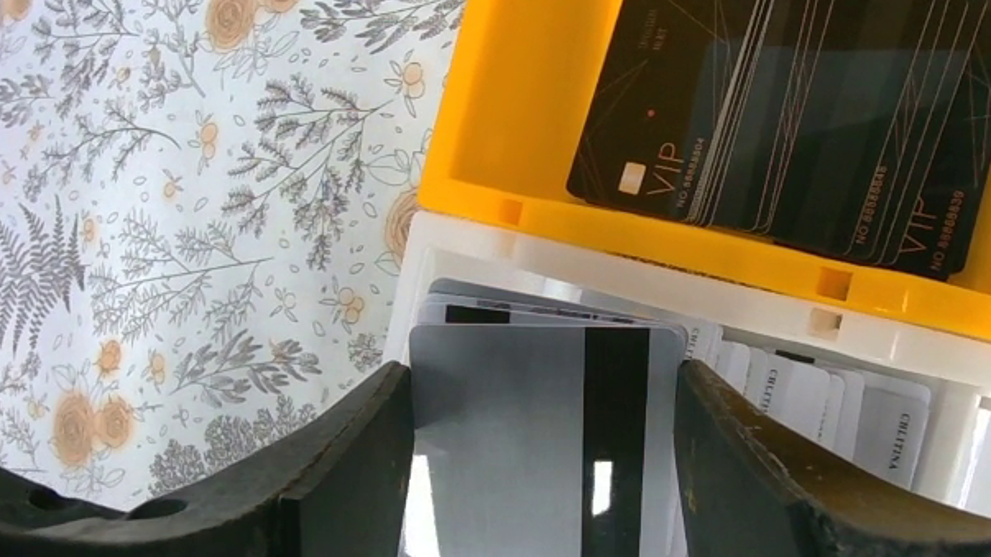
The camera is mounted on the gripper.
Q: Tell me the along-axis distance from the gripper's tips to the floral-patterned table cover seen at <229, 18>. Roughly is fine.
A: approximately 28 centimetres
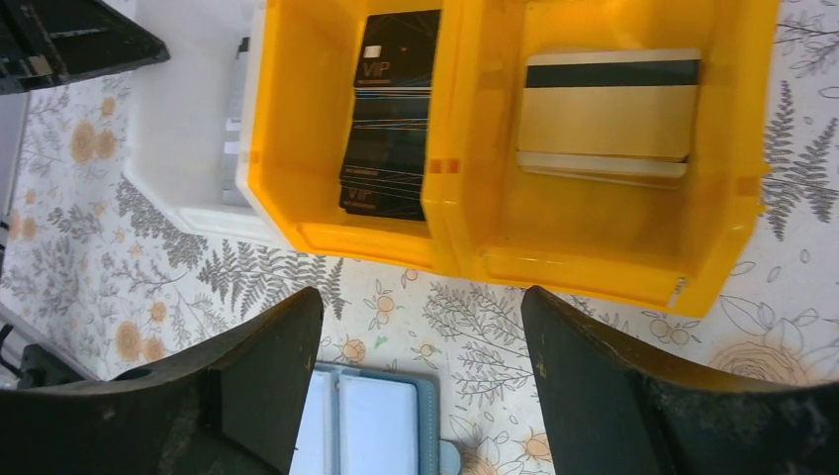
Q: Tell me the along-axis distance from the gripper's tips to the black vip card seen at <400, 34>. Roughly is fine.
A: approximately 21 centimetres
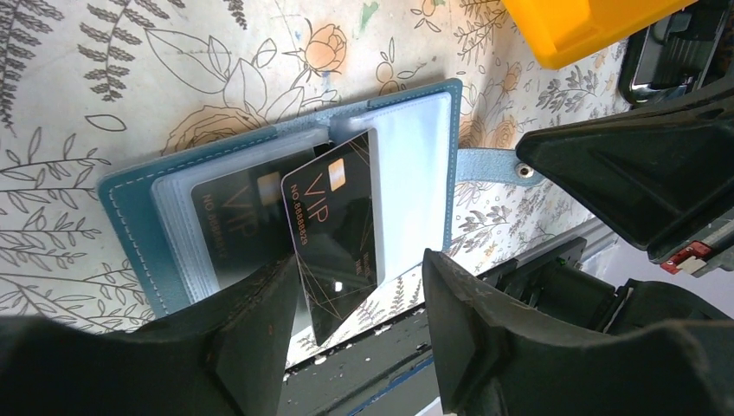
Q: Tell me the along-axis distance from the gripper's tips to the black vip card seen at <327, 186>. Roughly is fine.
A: approximately 2 centimetres
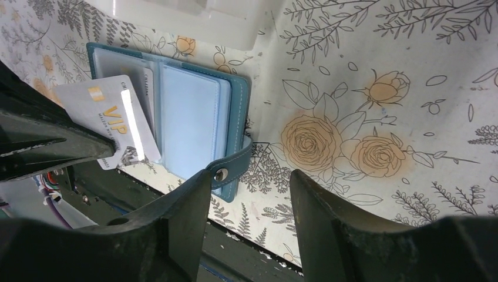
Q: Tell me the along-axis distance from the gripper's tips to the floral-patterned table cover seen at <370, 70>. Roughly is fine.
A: approximately 3 centimetres
